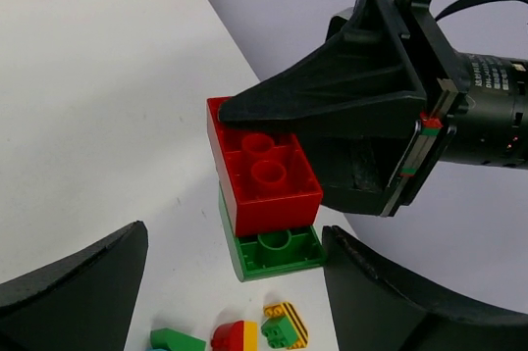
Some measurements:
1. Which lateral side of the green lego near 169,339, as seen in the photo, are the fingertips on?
right
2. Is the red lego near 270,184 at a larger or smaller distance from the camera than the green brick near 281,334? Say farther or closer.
closer
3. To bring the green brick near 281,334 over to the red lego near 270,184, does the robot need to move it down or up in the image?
up
